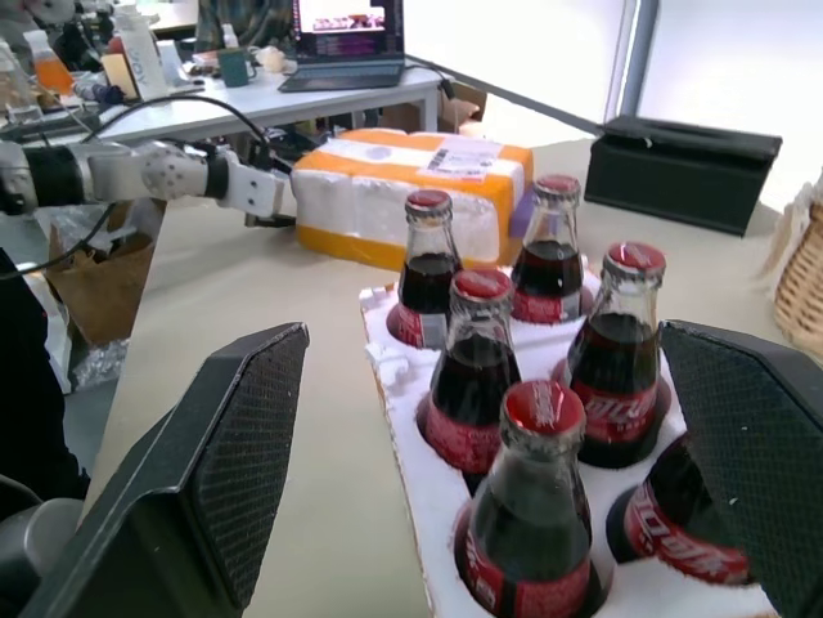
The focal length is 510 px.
The crated bottle at (547, 276) — depth? Approximately 0.333 metres.
Am I right that the crated bottle at (547, 276) is wider than 0.02 metres? Yes.
What's the physical length of the crated bottle at (547, 276)? Approximately 0.097 metres.
